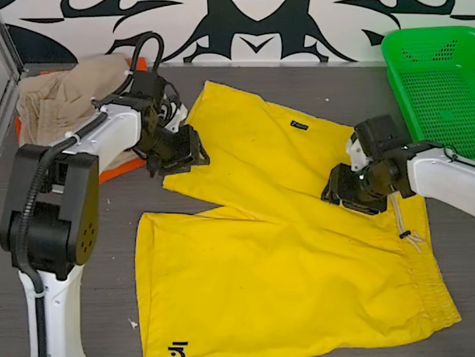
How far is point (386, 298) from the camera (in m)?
0.866
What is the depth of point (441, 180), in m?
0.654
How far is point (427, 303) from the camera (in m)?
0.855
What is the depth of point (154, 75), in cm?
87.1
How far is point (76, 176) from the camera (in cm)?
56.3
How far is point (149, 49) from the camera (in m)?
1.254
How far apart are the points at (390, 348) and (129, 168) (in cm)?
56.9
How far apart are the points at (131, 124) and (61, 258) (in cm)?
23.5
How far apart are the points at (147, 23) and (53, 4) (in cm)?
21.3
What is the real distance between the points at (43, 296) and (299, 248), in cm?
47.7
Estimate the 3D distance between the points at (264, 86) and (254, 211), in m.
0.355
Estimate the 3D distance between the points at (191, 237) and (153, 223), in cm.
7.4
